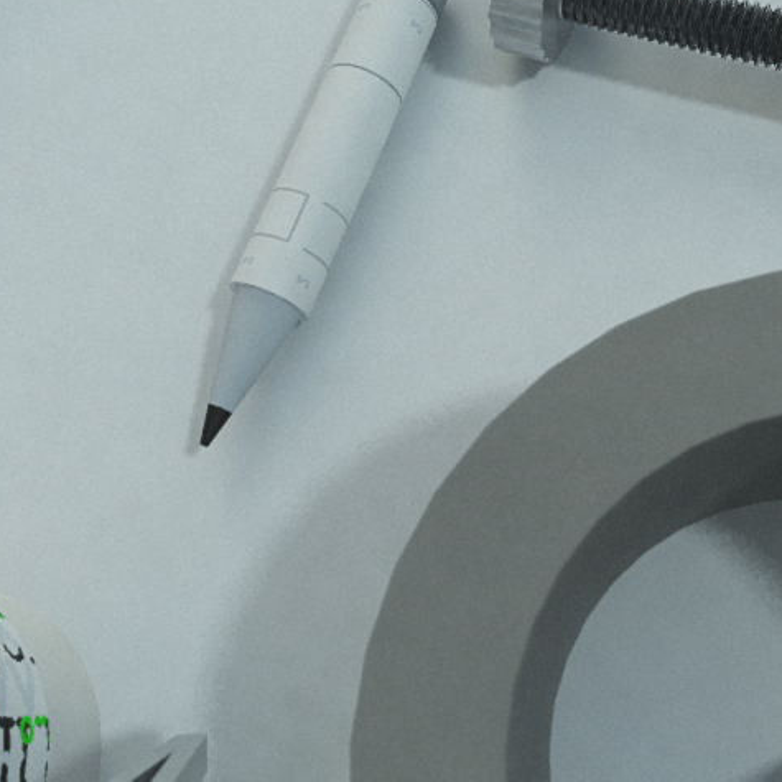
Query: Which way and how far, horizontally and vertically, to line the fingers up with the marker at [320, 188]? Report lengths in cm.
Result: Left: 3.3 cm and up: 8.1 cm.
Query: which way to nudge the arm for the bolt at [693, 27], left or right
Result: Right.
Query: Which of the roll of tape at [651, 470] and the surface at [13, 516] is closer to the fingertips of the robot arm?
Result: The roll of tape at [651, 470].
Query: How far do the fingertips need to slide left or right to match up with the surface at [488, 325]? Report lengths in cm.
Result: Left: 0.5 cm.
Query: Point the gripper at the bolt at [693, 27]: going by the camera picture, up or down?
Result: Up.
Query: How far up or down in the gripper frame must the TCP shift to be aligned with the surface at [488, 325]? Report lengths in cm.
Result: Up: 5.9 cm.
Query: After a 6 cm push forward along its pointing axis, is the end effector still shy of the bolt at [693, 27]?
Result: No.
